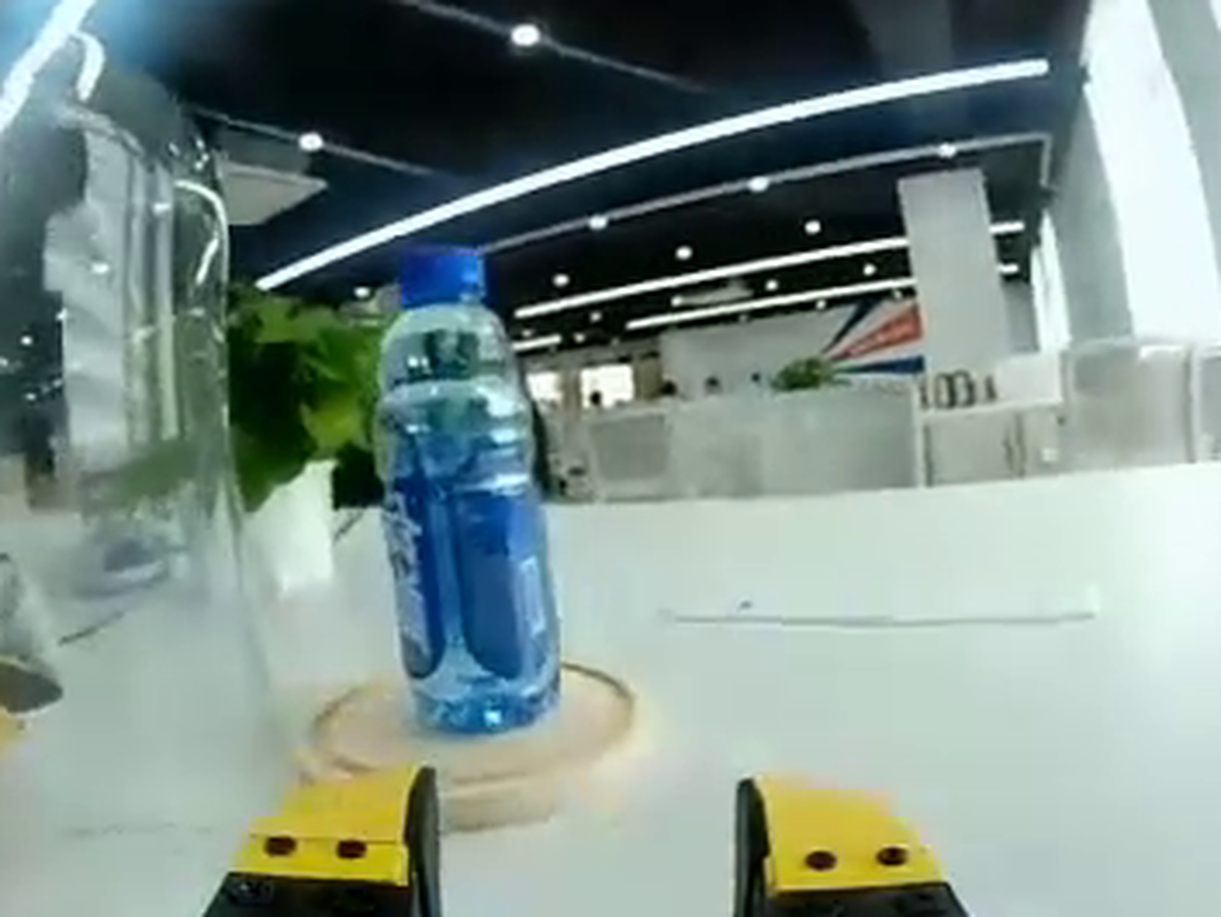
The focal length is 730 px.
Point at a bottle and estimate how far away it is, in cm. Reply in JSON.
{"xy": [458, 427], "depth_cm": 28.8}
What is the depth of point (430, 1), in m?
2.821
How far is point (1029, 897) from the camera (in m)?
0.142
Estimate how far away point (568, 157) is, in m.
4.329
